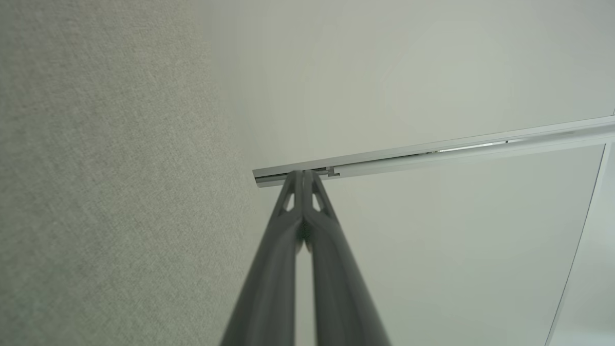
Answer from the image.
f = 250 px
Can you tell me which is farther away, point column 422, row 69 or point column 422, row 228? point column 422, row 228
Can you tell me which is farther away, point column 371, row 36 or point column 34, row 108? point column 371, row 36
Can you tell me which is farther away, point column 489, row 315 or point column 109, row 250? point column 489, row 315
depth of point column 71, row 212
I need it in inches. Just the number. 5.5
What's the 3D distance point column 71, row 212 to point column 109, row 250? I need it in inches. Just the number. 1.4
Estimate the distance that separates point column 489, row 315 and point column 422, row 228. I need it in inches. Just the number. 21.4
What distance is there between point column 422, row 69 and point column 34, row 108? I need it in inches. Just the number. 27.2
